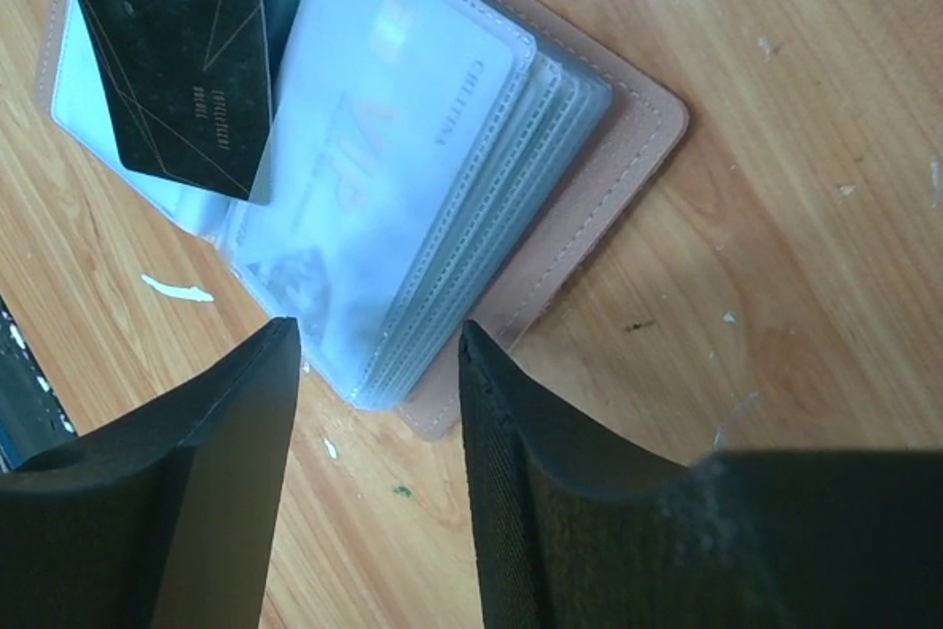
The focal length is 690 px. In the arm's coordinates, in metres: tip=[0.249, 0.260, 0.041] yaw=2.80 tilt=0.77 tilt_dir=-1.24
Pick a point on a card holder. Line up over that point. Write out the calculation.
Card holder: pixel (610, 155)
Going straight down, the gripper lands at: (380, 327)
Error right in the picture ≈ 0.043 m
Error up in the picture ≈ 0.040 m
Picture right, in the arm's axes = (cos(yaw), sin(yaw)) = (cos(2.80), sin(2.80)) = (-0.942, 0.335)
Picture up, in the arm's axes = (-sin(yaw), cos(yaw)) = (-0.335, -0.942)
Move = error right × picture right + error up × picture up = 0.043 × (-0.942, 0.335) + 0.040 × (-0.335, -0.942) = (-0.054, -0.023) m
New position = tip + move = (0.249, 0.260) + (-0.054, -0.023) = (0.195, 0.237) m
Length of the move = √((-0.054)² + (-0.023)²) = 0.059 m
Lined up already (within 0.02 m)? 0.059 ≥ 0.02, so no
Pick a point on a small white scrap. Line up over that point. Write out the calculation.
Small white scrap: pixel (183, 293)
Going straight down, the gripper lands at: (380, 327)
Error right in the picture ≈ -0.090 m
Error up in the picture ≈ -0.018 m (measured parallel to the ground, though from here the point appears above the landing spot)
Picture right, in the arm's axes = (cos(yaw), sin(yaw)) = (cos(2.80), sin(2.80)) = (-0.942, 0.335)
Picture up, in the arm's axes = (-sin(yaw), cos(yaw)) = (-0.335, -0.942)
Move = error right × picture right + error up × picture up = -0.090 × (-0.942, 0.335) + (-0.018) × (-0.335, -0.942) = (0.091, -0.013) m
New position = tip + move = (0.249, 0.260) + (0.091, -0.013) = (0.340, 0.247) m
Length of the move = √(0.091² + (-0.013)²) = 0.092 m
Lined up already (within 0.02 m)? 0.092 ≥ 0.02, so no
